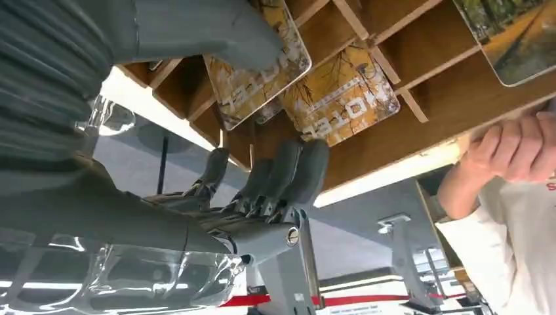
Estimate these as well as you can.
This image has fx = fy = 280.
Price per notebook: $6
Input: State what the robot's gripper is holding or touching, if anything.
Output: One dark robotic hand appears to be touching a yellowish card printed with autumn trees.
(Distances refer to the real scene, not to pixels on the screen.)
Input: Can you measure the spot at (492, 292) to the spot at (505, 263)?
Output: 8.9 cm
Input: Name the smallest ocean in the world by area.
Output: The Arctic Ocean
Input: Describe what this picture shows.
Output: Dark robotic hands reach toward yellowish printed cards with autumn trees on a wooden rack with compartments, while a person in a light top stands at the right.
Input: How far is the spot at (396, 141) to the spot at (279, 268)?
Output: 125.7 cm
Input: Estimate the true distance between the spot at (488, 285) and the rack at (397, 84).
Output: 78.2 cm
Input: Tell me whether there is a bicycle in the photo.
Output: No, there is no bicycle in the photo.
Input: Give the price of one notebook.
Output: One notebook costs $6.
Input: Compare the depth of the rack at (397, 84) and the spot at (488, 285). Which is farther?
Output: the spot at (488, 285)
